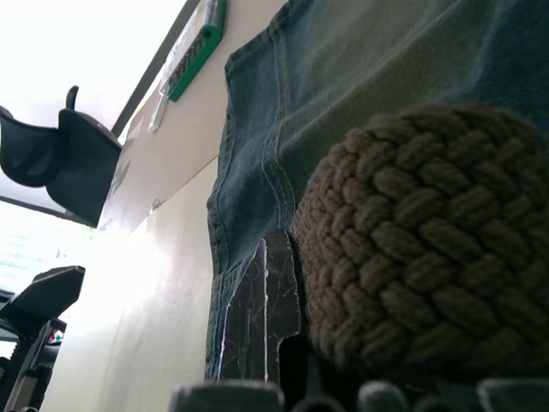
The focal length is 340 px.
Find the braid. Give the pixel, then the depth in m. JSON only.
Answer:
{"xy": [421, 249], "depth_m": 0.063}

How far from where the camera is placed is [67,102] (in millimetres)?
915

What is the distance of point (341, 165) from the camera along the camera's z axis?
6.7 centimetres

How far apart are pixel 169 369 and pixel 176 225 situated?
0.139 m

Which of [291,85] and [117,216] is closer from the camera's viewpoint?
[291,85]

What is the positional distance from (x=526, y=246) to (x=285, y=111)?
192 millimetres

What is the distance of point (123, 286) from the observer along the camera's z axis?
0.409 meters

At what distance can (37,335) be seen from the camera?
8.72 inches

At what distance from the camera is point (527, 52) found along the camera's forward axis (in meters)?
0.108

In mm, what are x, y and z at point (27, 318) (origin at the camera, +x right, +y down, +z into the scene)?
(-168, 75, 225)

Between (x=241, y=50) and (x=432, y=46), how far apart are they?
23.0cm

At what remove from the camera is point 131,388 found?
0.283 m

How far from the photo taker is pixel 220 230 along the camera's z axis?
0.774ft

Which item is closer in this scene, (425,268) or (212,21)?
(425,268)

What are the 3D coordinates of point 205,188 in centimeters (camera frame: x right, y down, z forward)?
(-6.5, -1.7, 31.0)

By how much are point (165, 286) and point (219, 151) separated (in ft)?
0.429

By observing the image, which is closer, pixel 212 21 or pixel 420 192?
pixel 420 192

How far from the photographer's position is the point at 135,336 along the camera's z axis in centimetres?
31.9
